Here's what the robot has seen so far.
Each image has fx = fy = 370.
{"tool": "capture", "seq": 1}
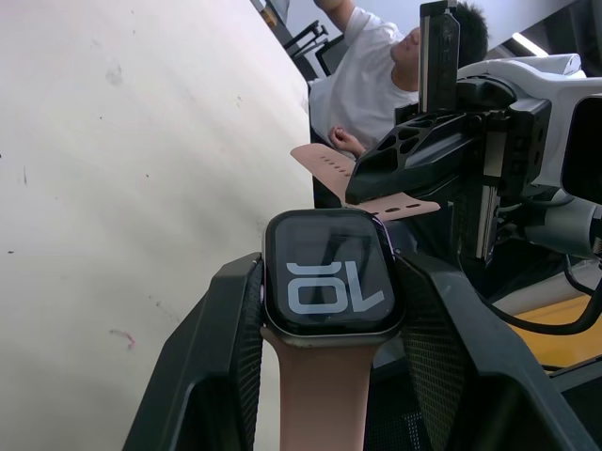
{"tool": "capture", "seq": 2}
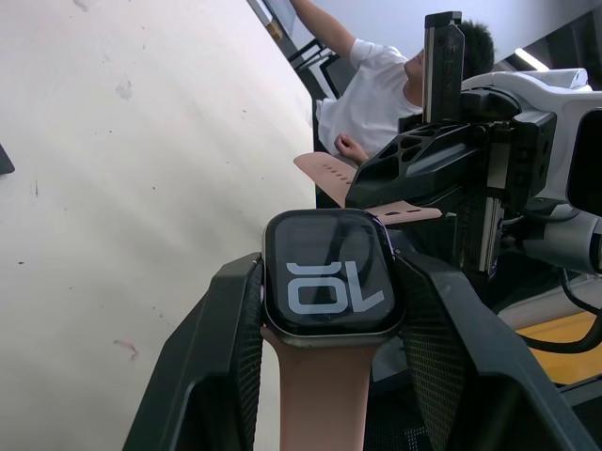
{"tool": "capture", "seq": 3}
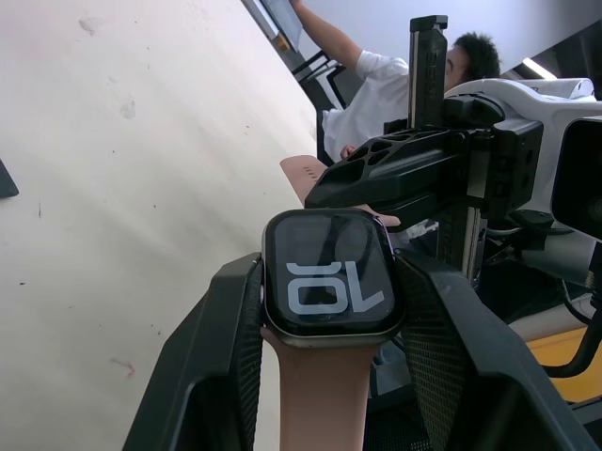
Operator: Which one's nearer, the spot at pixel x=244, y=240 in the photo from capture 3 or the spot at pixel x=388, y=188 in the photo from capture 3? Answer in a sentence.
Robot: The spot at pixel x=388, y=188 in the photo from capture 3 is nearer.
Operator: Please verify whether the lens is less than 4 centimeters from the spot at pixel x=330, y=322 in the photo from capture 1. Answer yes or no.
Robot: no
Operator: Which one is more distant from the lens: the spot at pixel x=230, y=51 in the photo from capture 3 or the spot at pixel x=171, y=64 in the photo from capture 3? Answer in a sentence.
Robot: The spot at pixel x=230, y=51 in the photo from capture 3 lies farther out.
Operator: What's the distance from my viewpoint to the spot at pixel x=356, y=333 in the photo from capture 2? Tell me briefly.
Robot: Roughly 8.1 centimeters.
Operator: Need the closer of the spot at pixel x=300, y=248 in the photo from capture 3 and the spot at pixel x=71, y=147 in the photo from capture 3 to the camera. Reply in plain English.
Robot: Closer: the spot at pixel x=300, y=248 in the photo from capture 3
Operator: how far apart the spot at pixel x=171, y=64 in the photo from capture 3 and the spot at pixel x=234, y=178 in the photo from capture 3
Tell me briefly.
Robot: Approximately 9.9 centimeters.
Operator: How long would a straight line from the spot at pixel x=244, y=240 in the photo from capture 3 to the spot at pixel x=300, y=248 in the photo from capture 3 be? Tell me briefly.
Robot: Somewhere around 16.3 centimeters.
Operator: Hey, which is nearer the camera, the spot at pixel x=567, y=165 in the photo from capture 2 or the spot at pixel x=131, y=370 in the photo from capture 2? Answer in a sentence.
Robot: The spot at pixel x=131, y=370 in the photo from capture 2 is closer to the camera.
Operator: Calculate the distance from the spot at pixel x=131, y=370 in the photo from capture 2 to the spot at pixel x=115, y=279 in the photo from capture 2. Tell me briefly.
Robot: Best guess: 3.6 centimeters.
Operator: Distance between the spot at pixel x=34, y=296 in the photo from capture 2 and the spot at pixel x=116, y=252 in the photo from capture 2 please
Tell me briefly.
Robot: Roughly 3.8 centimeters in a straight line.
